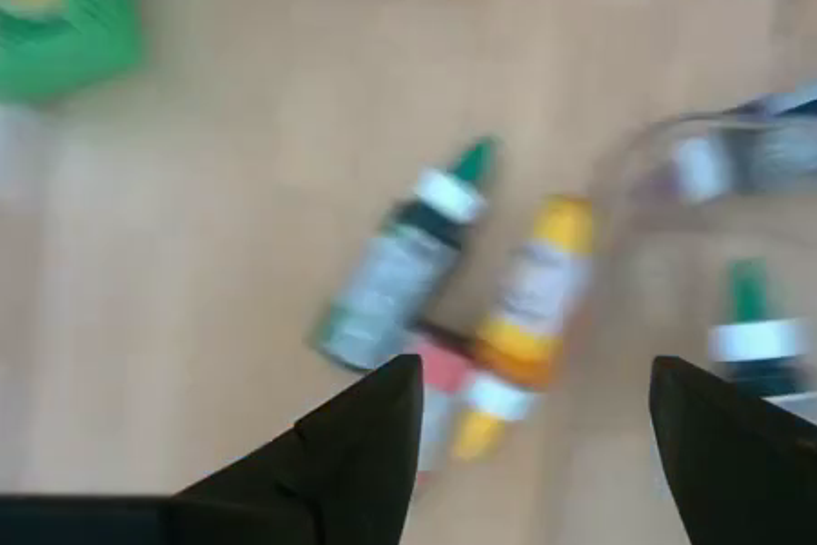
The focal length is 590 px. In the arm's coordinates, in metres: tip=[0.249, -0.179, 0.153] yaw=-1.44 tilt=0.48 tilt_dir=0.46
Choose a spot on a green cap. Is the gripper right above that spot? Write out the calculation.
Green cap: at (472, 166)
Where the gripper would land: (565, 358)
Error right in the picture ≈ -0.038 m
Error up in the picture ≈ 0.086 m
Picture right, in the arm's axes = (cos(yaw), sin(yaw)) = (cos(-1.44), sin(-1.44)) = (0.130, -0.991)
Picture up, in the arm's axes = (-sin(yaw), cos(yaw)) = (0.991, 0.130)
Move = error right × picture right + error up × picture up = -0.038 × (0.130, -0.991) + 0.086 × (0.991, 0.130) = (0.080, 0.049) m
Target = tip + move = (0.249, -0.179) + (0.080, 0.049) = (0.329, -0.130) m
Distance to move = √(0.080² + 0.049²) = 0.094 m
Lined up (within 0.02 m)? 0.094 ≥ 0.02, so no
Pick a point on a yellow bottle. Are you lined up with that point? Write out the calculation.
Yellow bottle: at (518, 336)
Where the gripper would land: (565, 358)
Error right in the picture ≈ -0.018 m
Error up in the picture ≈ 0.009 m
Picture right, in the arm's axes = (cos(yaw), sin(yaw)) = (cos(-1.44), sin(-1.44)) = (0.130, -0.991)
Picture up, in the arm's axes = (-sin(yaw), cos(yaw)) = (0.991, 0.130)
Move = error right × picture right + error up × picture up = -0.018 × (0.130, -0.991) + 0.009 × (0.991, 0.130) = (0.007, 0.019) m
Target = tip + move = (0.249, -0.179) + (0.007, 0.019) = (0.256, -0.160) m
Distance to move = √(0.007² + 0.019²) = 0.02025 m
Lined up (within 0.02 m)? 0.02025 ≥ 0.02, so no
